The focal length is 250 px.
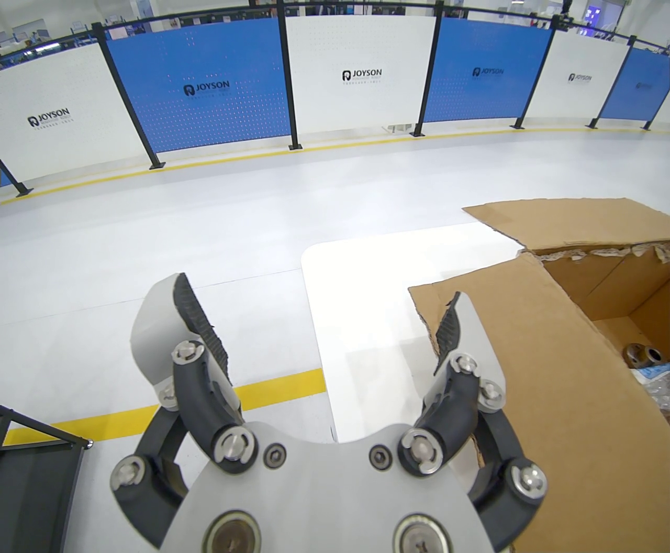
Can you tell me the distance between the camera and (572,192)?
1.999 m

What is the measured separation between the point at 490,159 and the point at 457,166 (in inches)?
17.79

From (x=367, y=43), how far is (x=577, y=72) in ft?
9.611

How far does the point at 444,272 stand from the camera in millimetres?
445

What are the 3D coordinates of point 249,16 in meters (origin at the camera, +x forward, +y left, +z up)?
(1.901, 0.615, 2.172)

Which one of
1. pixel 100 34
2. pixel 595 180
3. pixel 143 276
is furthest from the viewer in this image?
pixel 595 180

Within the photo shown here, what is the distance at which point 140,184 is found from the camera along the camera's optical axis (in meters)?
2.217

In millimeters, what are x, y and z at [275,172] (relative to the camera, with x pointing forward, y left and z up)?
(2282, 447, 1000)

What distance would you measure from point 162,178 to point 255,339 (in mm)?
2066

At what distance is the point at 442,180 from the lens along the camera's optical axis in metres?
2.106

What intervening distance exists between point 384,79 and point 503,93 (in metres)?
1.522

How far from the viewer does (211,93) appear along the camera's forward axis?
217.4 centimetres

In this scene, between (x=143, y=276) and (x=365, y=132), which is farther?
(x=365, y=132)

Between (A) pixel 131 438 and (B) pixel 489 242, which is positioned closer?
(B) pixel 489 242

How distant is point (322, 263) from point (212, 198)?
1.902 metres

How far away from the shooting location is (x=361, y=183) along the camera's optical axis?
2.094 metres

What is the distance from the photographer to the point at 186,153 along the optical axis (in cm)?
245.7

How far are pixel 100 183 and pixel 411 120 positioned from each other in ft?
10.662

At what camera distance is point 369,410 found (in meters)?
0.290

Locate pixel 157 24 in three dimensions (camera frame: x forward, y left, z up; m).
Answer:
(1.767, 1.314, 2.022)

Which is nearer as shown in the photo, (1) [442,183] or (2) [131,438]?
(2) [131,438]

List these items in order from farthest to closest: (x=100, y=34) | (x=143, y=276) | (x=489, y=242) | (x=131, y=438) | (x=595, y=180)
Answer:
(x=595, y=180) > (x=100, y=34) > (x=143, y=276) > (x=131, y=438) > (x=489, y=242)

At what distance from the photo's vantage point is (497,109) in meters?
2.837
